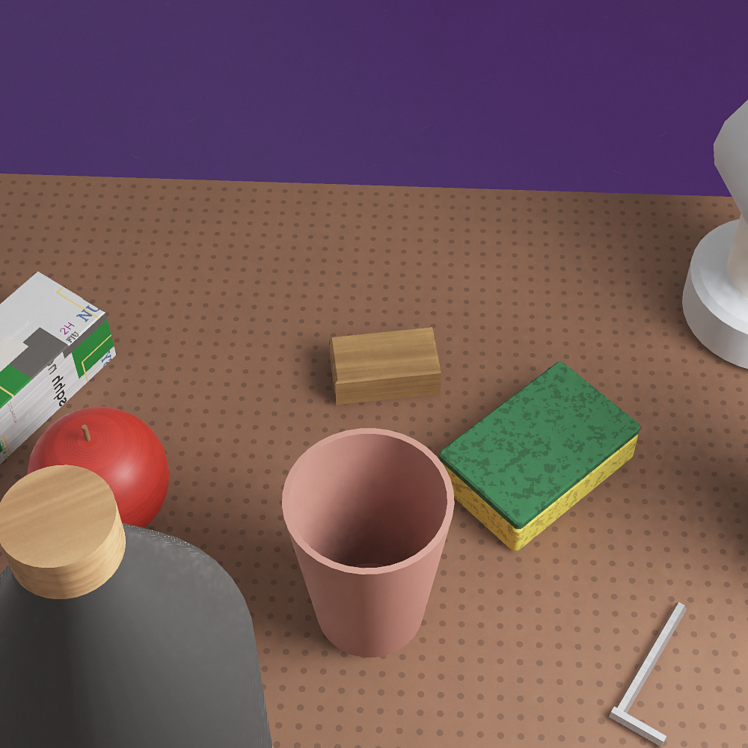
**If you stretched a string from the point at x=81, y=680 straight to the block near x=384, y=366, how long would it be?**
39.3 centimeters.

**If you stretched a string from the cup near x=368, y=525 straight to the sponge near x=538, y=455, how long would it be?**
9.6 centimeters.

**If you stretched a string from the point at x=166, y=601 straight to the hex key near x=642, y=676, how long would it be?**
33.7 centimeters.

